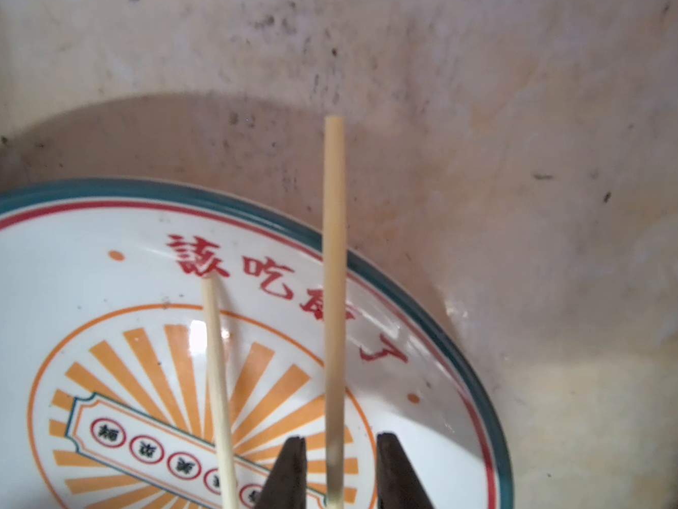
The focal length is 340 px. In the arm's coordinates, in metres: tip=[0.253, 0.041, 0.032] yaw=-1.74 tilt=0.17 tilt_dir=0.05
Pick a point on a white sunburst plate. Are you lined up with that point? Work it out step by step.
White sunburst plate: at (29, 419)
Spot straight below the gripper: (340, 450)
Offset right in the picture: about -0.112 m
Offset up in the picture: about -0.008 m, ignoring height (the point only appears above the landing spot because of the viewpoint)
Picture right, in the arm's axes = (cos(yaw), sin(yaw)) = (cos(-1.74), sin(-1.74)) = (-0.168, -0.986)
Picture up, in the arm's axes = (-sin(yaw), cos(yaw)) = (0.986, -0.168)
Move = offset right * picture right + offset up * picture up = -0.112 * (-0.168, -0.986) + (-0.008) * (0.986, -0.168) = (0.011, 0.112) m
Target = tip + move = (0.253, 0.041) + (0.011, 0.112) = (0.264, 0.153) m
Distance to move = sqrt(0.011^2 + 0.112^2) = 0.113 m
Lined up (within 0.02 m)? 0.113 >= 0.02, so no
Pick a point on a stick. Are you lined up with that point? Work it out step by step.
Stick: at (213, 321)
Spot straight below the gripper: (340, 450)
Offset right in the picture: about -0.039 m
Offset up in the picture: about 0.032 m
Picture right, in the arm's axes = (cos(yaw), sin(yaw)) = (cos(-1.74), sin(-1.74)) = (-0.168, -0.986)
Picture up, in the arm's axes = (-sin(yaw), cos(yaw)) = (0.986, -0.168)
Move = offset right * picture right + offset up * picture up = -0.039 * (-0.168, -0.986) + 0.032 * (0.986, -0.168) = (0.038, 0.033) m
Target = tip + move = (0.253, 0.041) + (0.038, 0.033) = (0.291, 0.074) m
Distance to move = sqrt(0.038^2 + 0.033^2) = 0.050 m
Lined up (within 0.02 m)? 0.050 >= 0.02, so no
